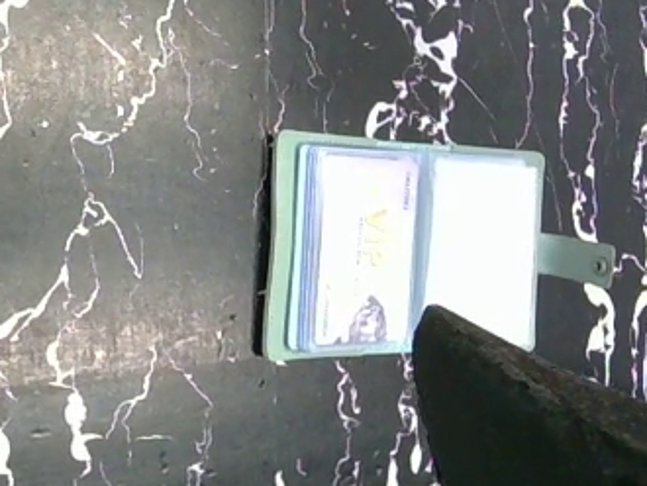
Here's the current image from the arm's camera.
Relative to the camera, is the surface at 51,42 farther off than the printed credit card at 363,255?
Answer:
no
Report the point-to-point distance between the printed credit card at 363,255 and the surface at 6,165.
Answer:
roughly 16.5 centimetres
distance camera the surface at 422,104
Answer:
roughly 39.1 centimetres
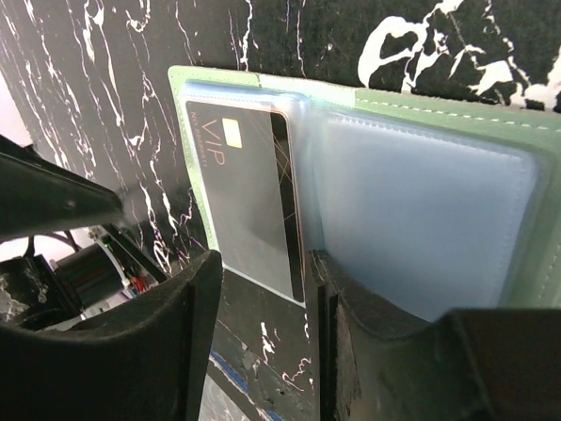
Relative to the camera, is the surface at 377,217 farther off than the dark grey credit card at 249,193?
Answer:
no
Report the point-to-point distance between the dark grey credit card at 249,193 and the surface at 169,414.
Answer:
roughly 9.1 centimetres
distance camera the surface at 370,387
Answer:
roughly 6.1 centimetres
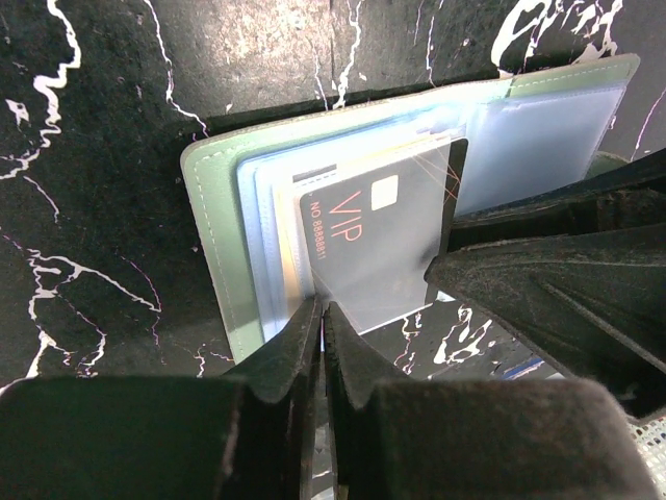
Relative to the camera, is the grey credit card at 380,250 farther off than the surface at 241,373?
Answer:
yes
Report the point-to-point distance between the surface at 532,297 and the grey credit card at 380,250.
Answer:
roughly 5.2 centimetres
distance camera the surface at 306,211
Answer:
roughly 11.7 centimetres
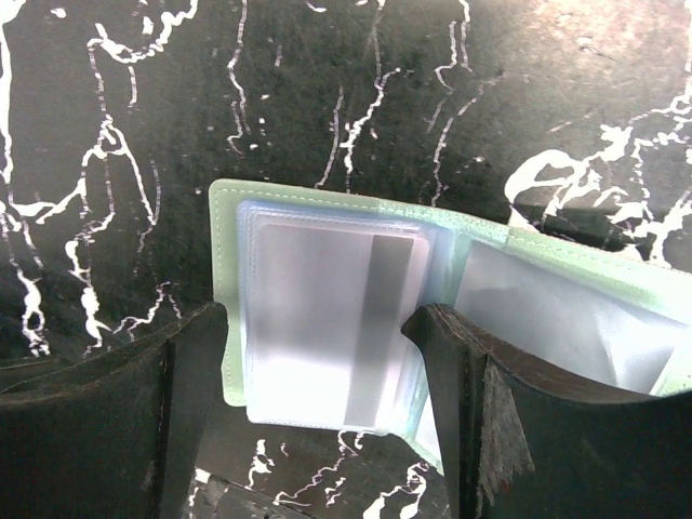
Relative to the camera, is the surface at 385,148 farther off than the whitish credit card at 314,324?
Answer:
no
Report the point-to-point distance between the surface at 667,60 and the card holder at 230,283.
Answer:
roughly 15.2 centimetres
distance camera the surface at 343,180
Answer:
roughly 14.1 centimetres
